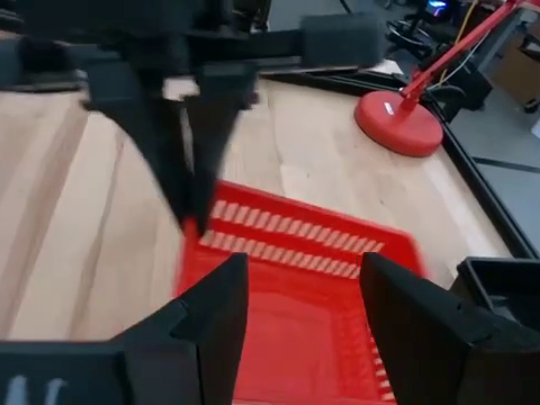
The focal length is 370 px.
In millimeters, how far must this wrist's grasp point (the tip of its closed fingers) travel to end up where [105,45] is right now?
127

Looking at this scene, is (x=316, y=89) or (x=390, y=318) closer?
(x=390, y=318)

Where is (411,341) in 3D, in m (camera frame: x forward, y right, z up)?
(0.075, 0.030, -0.029)

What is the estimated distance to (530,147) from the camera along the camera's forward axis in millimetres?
2796

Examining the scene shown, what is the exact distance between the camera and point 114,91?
15.6cm

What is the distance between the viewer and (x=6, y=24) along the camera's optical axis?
0.513m

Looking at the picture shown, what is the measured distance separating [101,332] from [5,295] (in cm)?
8.1

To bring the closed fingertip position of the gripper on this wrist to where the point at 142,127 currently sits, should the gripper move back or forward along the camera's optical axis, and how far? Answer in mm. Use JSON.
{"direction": "forward", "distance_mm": 55}

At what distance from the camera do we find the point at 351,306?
314mm

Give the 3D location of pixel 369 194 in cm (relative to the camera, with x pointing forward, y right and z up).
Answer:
(47.5, 13.0, 1.1)

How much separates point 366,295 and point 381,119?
51.1 centimetres

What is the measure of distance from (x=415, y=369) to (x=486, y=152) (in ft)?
9.614

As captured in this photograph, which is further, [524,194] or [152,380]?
[524,194]

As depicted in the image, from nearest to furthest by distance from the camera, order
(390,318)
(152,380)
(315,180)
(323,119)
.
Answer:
(152,380) < (390,318) < (315,180) < (323,119)

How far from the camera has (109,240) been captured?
0.332 metres

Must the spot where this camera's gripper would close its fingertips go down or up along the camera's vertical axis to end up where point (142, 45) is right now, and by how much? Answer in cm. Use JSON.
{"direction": "up", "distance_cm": 8.7}

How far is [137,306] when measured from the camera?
0.973 ft

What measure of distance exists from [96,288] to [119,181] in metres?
0.126

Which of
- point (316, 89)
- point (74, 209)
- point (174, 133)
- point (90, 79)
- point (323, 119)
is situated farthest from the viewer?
point (316, 89)

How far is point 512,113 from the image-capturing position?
318.9 centimetres

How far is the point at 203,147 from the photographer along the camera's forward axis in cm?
17.2

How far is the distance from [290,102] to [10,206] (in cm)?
40.4

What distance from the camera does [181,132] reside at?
0.599 feet

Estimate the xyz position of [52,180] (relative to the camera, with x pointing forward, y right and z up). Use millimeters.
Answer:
(361, -218, 22)

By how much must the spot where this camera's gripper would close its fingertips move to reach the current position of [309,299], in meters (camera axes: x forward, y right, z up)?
(0.198, 0.023, -0.063)

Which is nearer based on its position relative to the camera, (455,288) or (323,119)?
(455,288)
